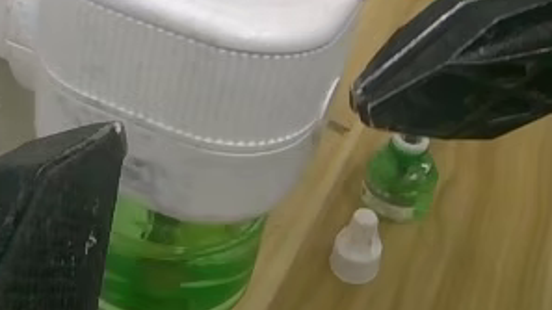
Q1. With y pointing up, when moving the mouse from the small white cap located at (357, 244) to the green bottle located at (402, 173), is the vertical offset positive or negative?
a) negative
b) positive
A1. b) positive

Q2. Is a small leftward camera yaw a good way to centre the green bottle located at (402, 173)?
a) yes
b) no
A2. b) no

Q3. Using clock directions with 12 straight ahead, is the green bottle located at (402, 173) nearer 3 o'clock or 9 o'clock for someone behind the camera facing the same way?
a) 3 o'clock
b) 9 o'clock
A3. a) 3 o'clock

